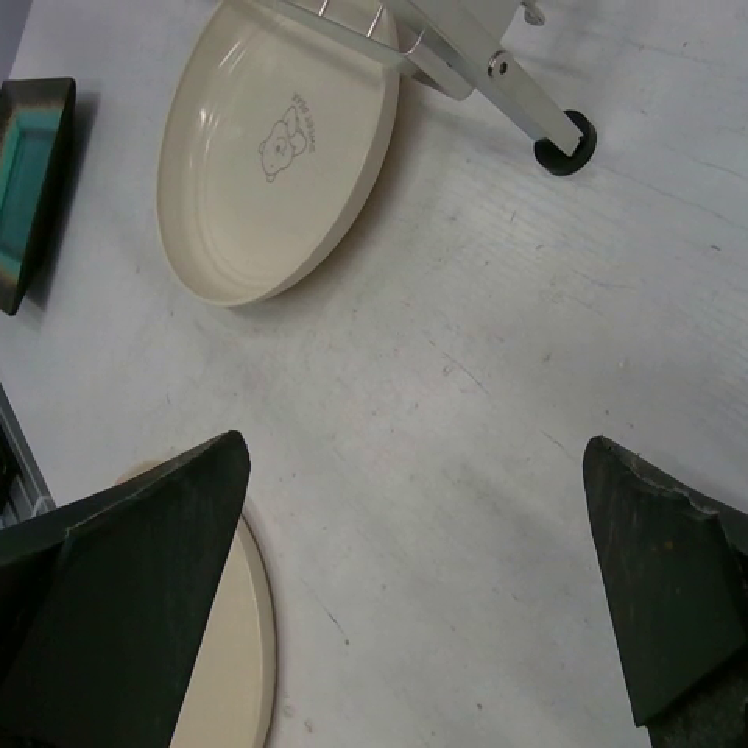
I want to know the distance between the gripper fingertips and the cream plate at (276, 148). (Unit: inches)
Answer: 10.3 inches
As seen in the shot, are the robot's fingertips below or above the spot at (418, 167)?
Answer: below
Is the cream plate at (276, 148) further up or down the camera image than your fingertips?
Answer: up
